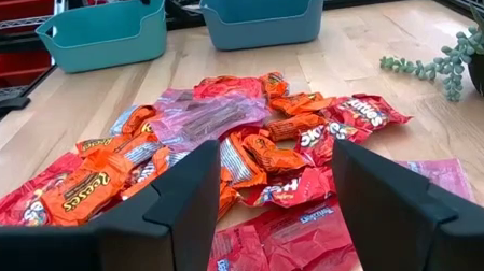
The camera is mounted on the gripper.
Q: To move the view from the orange wrapper near (280, 160) over to the candy near (17, 209), should the camera pan right or left?
A: left
Q: If the image is cropped to the columns between its right edge and the candy near (17, 209)'s center, is the orange wrapper near (280, 160)'s center inside the crop?
A: yes
